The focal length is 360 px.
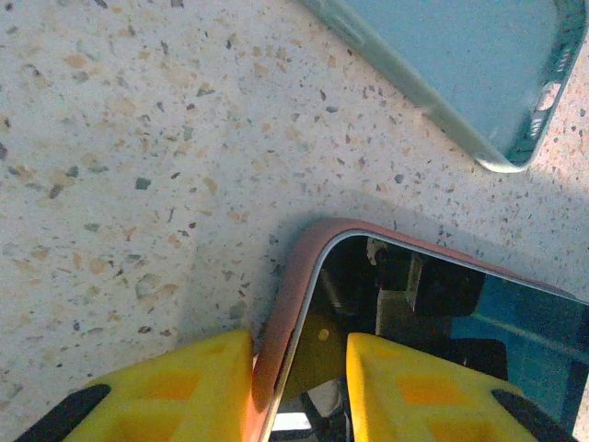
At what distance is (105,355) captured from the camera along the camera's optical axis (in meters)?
0.079

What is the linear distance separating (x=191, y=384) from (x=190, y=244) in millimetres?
31

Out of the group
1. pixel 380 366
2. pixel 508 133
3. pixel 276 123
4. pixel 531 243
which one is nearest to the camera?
pixel 380 366

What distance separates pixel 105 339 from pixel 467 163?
122mm

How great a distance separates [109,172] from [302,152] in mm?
46

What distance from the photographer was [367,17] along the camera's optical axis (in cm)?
9.7

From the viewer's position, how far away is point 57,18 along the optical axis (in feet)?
0.220

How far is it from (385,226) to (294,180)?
35mm

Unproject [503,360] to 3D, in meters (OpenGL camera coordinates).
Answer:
(0.085, -0.057, -0.143)

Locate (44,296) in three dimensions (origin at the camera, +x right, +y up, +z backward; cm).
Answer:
(-5.1, -1.5, -7.2)

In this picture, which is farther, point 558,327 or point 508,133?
point 558,327

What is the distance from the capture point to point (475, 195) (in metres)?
0.130

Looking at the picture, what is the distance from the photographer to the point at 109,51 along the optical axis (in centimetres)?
7.2

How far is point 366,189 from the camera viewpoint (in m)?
0.106

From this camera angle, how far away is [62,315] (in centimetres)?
7.4

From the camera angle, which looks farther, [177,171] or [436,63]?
[436,63]

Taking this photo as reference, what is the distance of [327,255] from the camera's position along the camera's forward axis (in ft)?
0.300

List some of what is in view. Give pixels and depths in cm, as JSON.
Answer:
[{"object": "phone", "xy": [442, 314], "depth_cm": 11.9}, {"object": "case", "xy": [460, 64], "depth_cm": 11.5}]
